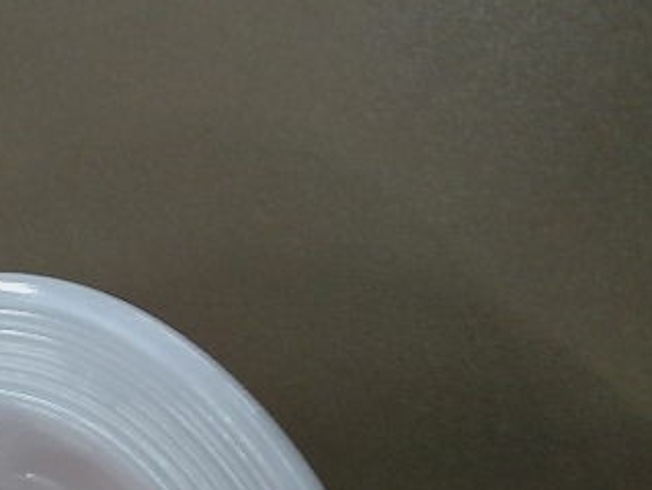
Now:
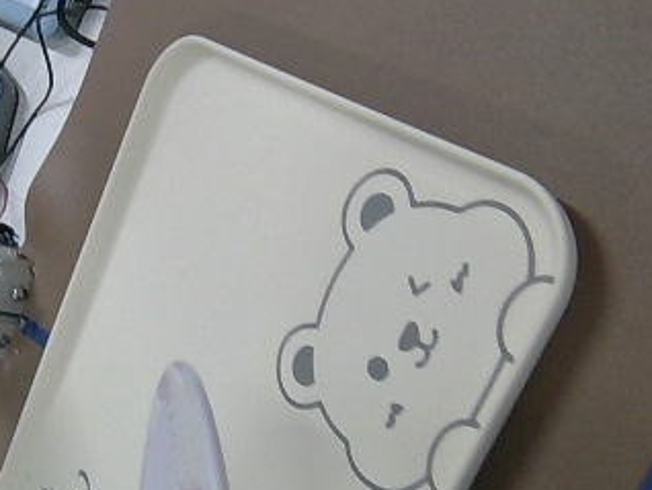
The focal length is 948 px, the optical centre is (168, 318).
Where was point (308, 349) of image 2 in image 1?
out of view
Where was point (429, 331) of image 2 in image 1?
out of view
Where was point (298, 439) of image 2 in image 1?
out of view
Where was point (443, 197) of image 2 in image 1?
out of view
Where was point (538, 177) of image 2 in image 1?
out of view
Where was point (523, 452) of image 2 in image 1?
out of view
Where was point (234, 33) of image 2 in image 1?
out of view
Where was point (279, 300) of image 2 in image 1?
out of view
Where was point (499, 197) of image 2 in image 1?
out of view
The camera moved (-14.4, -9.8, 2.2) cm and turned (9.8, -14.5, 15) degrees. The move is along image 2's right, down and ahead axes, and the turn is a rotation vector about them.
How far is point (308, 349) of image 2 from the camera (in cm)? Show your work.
Same point in image 1: out of view, so can't triangulate
Depth ≈ 39.5 cm
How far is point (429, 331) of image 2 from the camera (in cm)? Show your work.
Same point in image 1: out of view, so can't triangulate
Depth ≈ 34.9 cm
